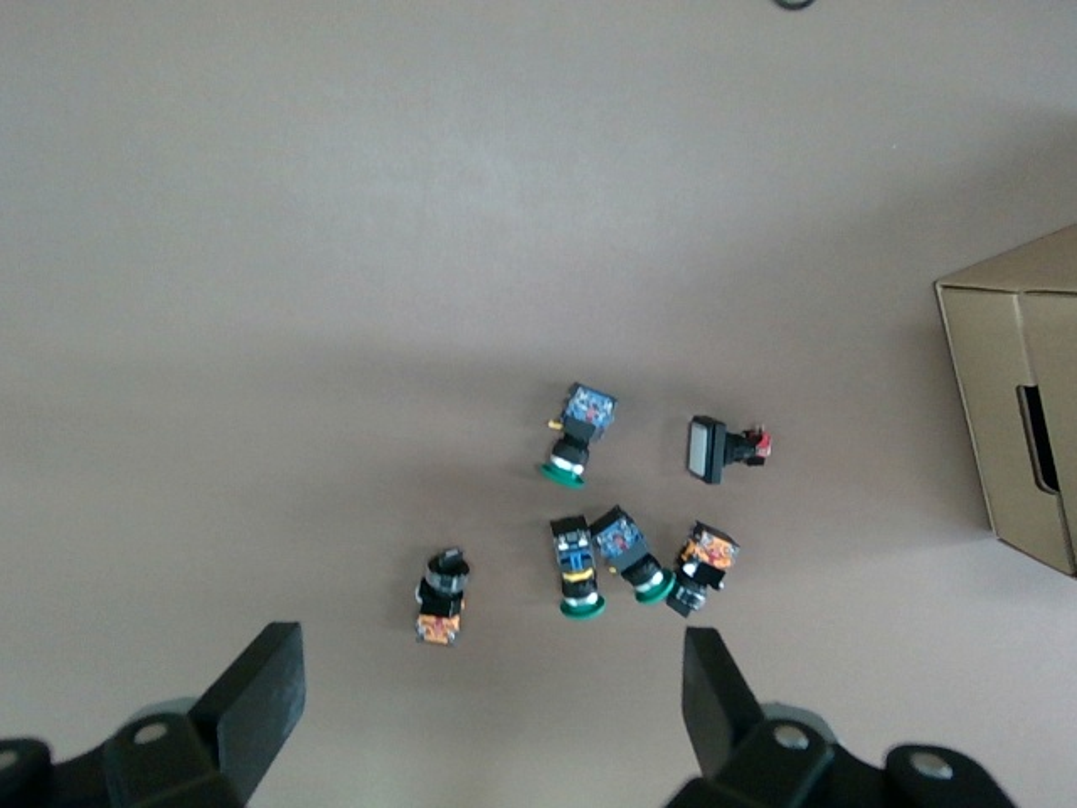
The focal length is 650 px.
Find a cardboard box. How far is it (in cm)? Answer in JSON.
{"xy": [1007, 307], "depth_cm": 46.2}
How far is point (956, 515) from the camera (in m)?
0.58
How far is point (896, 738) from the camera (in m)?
0.62
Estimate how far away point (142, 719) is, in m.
0.12
